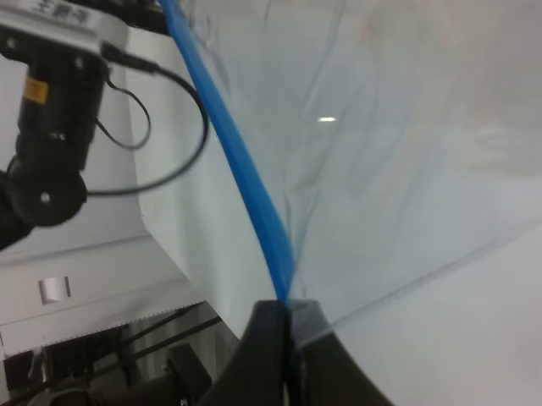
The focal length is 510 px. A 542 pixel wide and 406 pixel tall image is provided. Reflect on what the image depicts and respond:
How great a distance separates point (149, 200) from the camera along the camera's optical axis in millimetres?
800

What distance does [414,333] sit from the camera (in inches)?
12.42

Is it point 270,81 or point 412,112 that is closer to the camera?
point 412,112

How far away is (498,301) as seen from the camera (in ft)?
0.840

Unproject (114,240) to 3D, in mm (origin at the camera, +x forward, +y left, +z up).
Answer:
(927, 283, -66)

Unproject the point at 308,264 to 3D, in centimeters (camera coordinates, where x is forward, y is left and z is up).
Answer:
(40.3, -2.8, -4.7)

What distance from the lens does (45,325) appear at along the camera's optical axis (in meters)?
1.374

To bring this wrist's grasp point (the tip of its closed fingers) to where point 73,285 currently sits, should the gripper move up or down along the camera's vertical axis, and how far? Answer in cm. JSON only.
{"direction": "down", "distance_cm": 18.3}

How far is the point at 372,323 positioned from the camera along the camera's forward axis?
0.350 metres

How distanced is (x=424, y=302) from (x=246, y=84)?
0.239 metres

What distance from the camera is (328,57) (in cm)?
33.8

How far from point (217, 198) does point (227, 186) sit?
36 millimetres

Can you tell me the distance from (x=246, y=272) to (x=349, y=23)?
0.931 ft

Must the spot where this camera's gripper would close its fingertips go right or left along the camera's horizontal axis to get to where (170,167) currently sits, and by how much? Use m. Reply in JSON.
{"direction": "left", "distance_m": 0.136}

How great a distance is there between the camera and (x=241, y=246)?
520 millimetres

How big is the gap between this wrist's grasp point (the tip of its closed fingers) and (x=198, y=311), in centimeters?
175.9

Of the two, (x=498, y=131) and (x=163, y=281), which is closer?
(x=498, y=131)

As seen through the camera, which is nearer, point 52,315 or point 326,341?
point 326,341

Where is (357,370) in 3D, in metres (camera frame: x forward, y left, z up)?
(0.087, -0.014, -0.028)

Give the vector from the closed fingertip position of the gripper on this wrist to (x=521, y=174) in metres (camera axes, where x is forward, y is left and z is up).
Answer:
(0.111, -0.108, 0.043)

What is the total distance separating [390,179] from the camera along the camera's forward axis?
0.306 m

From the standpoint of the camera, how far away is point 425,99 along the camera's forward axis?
0.892 ft

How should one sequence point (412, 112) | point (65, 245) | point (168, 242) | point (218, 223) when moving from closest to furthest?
point (412, 112) → point (218, 223) → point (168, 242) → point (65, 245)

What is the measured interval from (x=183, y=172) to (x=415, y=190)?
0.392m

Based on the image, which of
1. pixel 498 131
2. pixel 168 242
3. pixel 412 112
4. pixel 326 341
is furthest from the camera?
pixel 168 242

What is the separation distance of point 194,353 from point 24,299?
87.3cm

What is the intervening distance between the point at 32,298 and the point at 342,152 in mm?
1219
